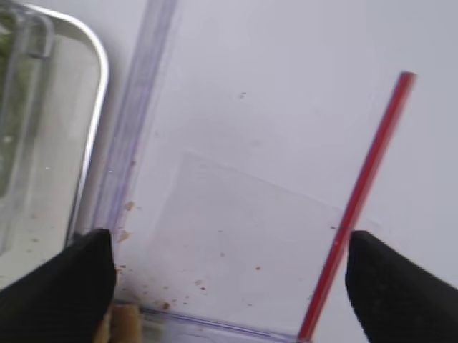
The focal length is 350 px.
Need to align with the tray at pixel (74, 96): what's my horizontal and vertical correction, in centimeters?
10.0 left / 2.9 up
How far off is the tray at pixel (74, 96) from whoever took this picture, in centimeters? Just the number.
22.7
